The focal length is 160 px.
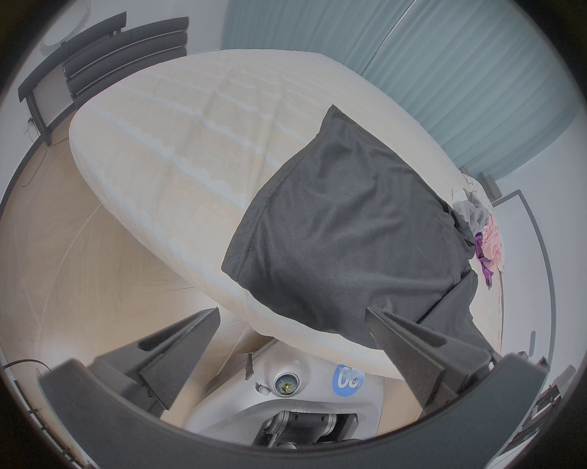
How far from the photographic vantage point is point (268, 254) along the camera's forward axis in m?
0.147

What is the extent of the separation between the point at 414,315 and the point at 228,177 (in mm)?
311

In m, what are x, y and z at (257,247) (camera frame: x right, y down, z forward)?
(-0.033, 0.012, 0.146)

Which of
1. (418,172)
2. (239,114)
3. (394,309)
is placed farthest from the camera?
(418,172)

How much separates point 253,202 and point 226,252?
0.188 feet

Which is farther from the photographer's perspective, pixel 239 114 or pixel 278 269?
pixel 239 114

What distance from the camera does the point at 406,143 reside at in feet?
1.369

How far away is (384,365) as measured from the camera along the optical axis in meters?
0.155

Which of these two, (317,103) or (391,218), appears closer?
(391,218)

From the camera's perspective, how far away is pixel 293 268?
151 millimetres

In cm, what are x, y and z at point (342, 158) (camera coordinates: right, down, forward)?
(8.0, -12.3, 23.6)

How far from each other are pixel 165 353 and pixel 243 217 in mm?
127

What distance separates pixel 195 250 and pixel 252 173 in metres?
0.103

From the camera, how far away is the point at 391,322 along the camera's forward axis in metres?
0.068

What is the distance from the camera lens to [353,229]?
0.630ft

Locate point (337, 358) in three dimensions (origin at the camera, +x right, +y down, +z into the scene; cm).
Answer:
(5.5, 15.5, 16.2)

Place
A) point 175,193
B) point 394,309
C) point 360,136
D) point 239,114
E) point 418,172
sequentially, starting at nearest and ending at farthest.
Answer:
point 175,193 → point 394,309 → point 239,114 → point 360,136 → point 418,172

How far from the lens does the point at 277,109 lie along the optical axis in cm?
23.4

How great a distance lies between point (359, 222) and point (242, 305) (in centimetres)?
17.0

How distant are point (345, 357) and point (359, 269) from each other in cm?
11.0

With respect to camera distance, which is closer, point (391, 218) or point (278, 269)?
point (278, 269)

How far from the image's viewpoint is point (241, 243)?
14.4cm

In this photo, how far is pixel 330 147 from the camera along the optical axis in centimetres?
23.5
